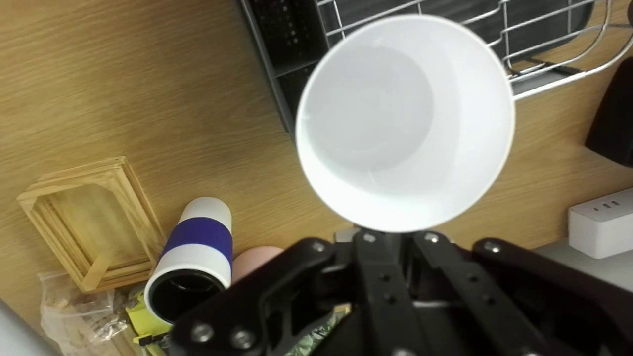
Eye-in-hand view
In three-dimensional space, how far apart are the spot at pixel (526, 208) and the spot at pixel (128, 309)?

about 0.640 meters

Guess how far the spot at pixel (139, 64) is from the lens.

about 0.424 meters

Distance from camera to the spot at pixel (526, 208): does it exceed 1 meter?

no

